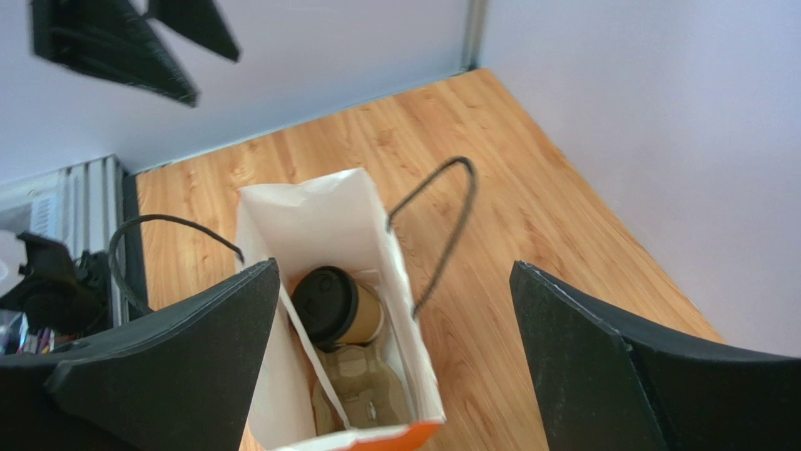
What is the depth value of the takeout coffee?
Approximately 43 centimetres
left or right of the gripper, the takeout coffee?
Left
